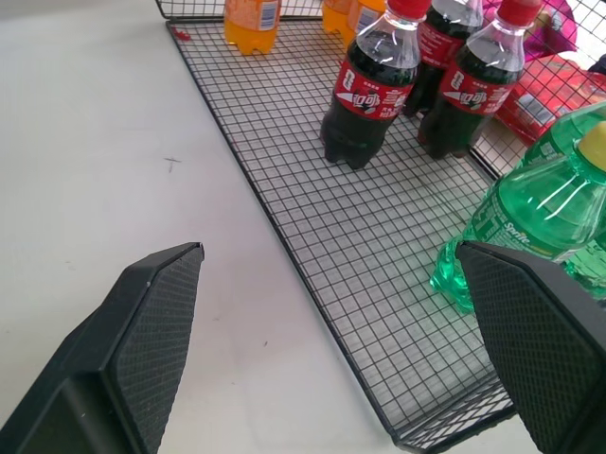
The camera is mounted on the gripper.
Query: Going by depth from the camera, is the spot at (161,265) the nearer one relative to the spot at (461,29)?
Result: yep
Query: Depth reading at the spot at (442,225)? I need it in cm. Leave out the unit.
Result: 34.8
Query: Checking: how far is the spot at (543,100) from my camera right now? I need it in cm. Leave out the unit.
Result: 42.0
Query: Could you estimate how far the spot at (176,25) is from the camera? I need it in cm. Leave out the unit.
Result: 44.3
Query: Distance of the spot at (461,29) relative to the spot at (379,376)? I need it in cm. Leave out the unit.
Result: 31.7
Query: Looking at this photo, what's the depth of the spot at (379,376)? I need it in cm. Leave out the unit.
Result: 25.0
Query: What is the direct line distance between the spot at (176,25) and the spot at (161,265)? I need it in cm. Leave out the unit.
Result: 46.2
